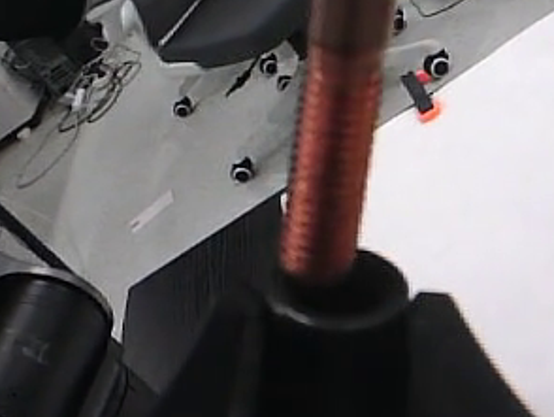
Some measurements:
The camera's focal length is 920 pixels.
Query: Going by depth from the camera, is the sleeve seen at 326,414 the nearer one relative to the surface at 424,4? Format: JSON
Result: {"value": true}
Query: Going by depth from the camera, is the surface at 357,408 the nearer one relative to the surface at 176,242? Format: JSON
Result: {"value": true}
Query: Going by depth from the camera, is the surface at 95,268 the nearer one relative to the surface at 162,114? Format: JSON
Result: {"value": true}
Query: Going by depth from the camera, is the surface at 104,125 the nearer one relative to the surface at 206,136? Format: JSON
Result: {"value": false}
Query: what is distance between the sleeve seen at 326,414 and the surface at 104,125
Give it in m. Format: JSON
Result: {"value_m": 3.56}
